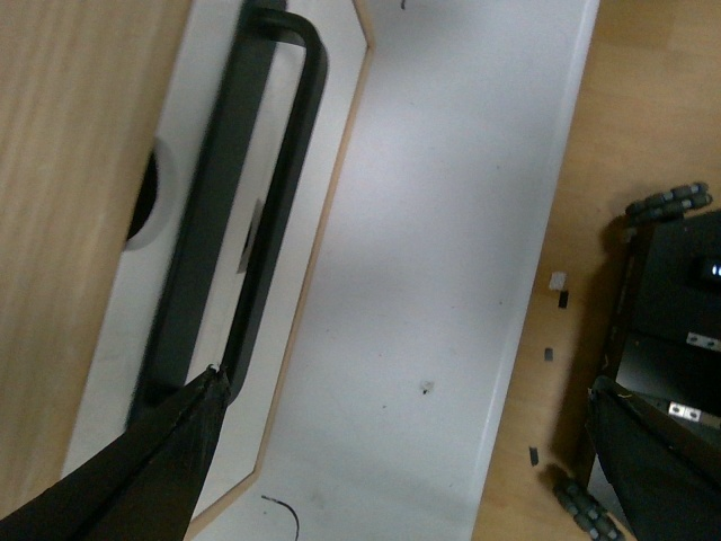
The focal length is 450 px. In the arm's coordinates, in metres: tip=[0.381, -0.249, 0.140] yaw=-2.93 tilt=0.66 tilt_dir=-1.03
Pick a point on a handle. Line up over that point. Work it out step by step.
Handle: pixel (284, 27)
Where the gripper would land: (444, 338)
Gap right in the picture: about -0.054 m
Gap up in the picture: about 0.127 m
Picture right, in the arm's axes = (cos(yaw), sin(yaw)) = (cos(-2.93), sin(-2.93)) = (-0.978, -0.210)
Picture up, in the arm's axes = (-sin(yaw), cos(yaw)) = (0.210, -0.978)
Move = gap right * picture right + gap up * picture up = -0.054 * (-0.978, -0.210) + 0.127 * (0.210, -0.978) = (0.079, -0.113) m
New position = tip + move = (0.381, -0.249) + (0.079, -0.113) = (0.460, -0.362) m
Length of the move = sqrt(0.079^2 + (-0.113)^2) = 0.138 m
Lined up before the move (within 0.02 m)? 0.138 >= 0.02, so no
